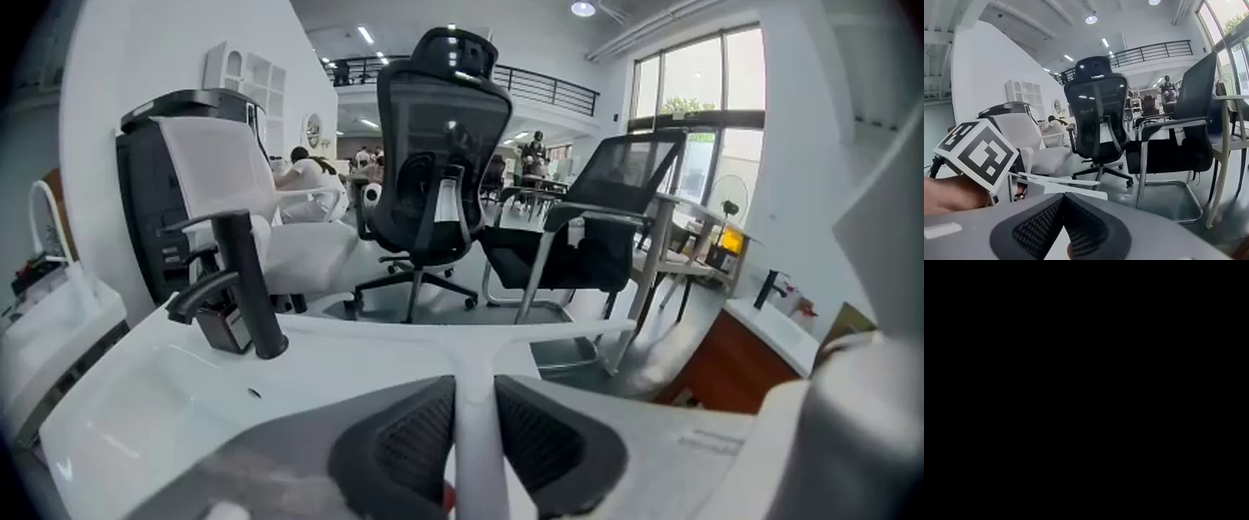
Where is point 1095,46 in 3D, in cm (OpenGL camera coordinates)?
(62.8, 439.7, -552.3)

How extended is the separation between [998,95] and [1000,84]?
276 mm

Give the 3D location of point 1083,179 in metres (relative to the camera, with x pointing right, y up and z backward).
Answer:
(-0.023, -0.557, -1.244)

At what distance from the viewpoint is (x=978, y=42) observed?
1447 millimetres

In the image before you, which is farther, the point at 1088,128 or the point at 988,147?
the point at 1088,128

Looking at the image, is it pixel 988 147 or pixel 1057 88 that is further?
pixel 1057 88

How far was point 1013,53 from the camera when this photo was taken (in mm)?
2433

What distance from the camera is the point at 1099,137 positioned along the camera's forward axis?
909 mm

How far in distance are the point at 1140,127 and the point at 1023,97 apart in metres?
2.617

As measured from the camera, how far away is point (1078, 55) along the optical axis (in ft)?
19.822

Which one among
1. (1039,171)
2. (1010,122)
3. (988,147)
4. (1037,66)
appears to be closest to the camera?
(988,147)

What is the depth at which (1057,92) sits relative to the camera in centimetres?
430.0

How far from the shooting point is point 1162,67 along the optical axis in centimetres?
412.0

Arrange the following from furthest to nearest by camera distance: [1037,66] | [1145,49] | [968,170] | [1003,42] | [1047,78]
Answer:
[1145,49], [1047,78], [1037,66], [1003,42], [968,170]

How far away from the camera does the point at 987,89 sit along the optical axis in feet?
5.706

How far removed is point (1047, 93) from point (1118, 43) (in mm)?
4748

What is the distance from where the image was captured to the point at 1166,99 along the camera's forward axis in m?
3.502

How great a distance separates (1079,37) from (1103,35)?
3.807 ft

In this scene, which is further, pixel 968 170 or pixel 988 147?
pixel 988 147

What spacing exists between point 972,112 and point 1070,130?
3.947ft

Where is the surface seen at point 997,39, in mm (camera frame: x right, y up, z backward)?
(-2072, 2339, -1929)

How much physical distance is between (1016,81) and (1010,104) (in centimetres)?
171.5

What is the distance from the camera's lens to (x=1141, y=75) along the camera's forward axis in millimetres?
4743
